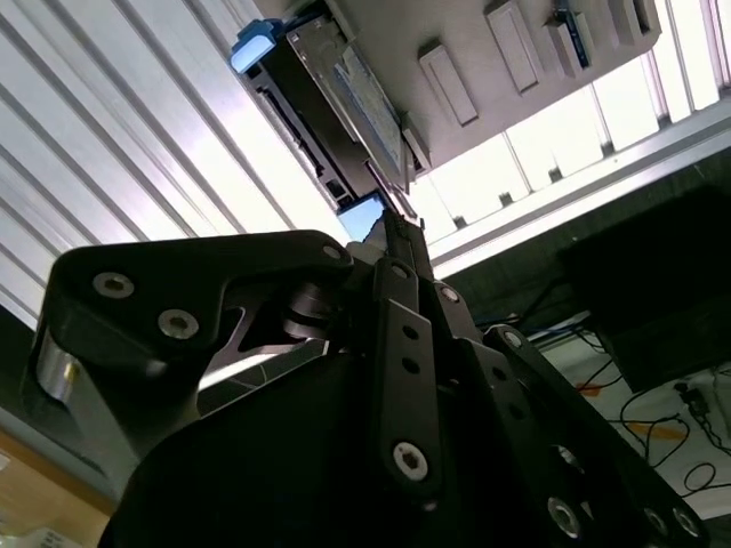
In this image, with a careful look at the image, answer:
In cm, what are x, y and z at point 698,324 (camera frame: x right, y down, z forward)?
(76.0, 12.1, 101.7)

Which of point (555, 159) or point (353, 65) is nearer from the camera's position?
point (353, 65)

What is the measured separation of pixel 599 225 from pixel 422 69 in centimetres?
110.6

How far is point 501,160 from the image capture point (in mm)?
337

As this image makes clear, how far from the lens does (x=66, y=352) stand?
73 mm

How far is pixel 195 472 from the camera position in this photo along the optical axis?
0.187 ft

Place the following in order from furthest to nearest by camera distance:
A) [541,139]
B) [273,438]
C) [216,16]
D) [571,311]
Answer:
[571,311] → [541,139] → [216,16] → [273,438]

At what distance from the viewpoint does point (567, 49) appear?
0.267m

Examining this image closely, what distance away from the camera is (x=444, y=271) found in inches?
15.35

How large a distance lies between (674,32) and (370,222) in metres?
0.253

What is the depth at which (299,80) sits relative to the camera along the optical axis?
167mm

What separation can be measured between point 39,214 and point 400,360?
40.9 cm

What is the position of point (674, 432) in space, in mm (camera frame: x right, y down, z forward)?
(1014, 525, 1461)

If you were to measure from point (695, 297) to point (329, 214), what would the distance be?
997mm

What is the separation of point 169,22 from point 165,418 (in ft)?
1.011

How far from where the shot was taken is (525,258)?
129.5 cm

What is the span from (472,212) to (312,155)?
0.208 m

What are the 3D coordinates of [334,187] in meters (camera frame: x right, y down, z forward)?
(-0.013, -0.035, 0.190)

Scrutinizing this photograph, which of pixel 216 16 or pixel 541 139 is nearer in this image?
pixel 216 16

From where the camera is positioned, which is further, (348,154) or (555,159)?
(555,159)

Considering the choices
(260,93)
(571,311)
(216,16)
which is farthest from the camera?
(571,311)

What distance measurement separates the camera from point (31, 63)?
1.025 ft

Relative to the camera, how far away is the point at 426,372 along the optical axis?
0.085 m
